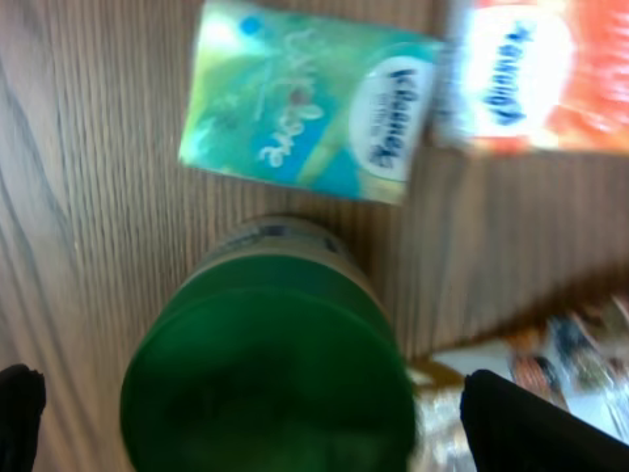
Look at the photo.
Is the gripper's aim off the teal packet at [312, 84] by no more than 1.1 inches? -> nope
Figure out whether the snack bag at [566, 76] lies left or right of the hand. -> right
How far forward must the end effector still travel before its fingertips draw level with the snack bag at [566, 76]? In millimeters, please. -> 53 millimeters
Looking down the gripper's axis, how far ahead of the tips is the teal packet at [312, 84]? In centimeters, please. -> 6.2 centimeters
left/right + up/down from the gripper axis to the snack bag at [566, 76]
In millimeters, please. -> right 84 millimeters, then up 62 millimeters
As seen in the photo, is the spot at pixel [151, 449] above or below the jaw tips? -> below
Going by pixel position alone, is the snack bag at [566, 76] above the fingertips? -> yep
